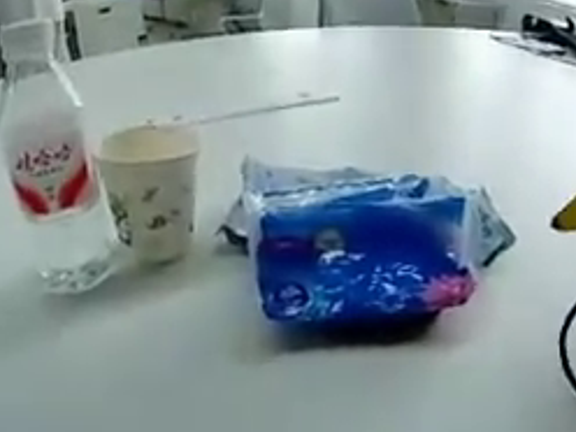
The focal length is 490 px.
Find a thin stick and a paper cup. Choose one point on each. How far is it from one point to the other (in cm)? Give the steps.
Thin stick: at (261, 110), depth ≈ 60.9 cm
Paper cup: at (152, 189), depth ≈ 30.1 cm
Gap in the image plane ≈ 18.7 cm
Depth gap = 60.9 - 30.1 = 30.8 cm
Distance = sqrt(gap in the image plane^2 + depth gap^2) = sqrt(18.7^2 + 30.8^2) = 36.0 cm
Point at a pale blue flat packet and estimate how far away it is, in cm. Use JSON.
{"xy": [486, 224], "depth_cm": 33.5}
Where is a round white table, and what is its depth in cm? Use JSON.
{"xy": [168, 426], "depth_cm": 23.4}
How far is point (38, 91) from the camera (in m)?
0.245
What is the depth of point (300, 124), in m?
0.561
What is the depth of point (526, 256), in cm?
33.2
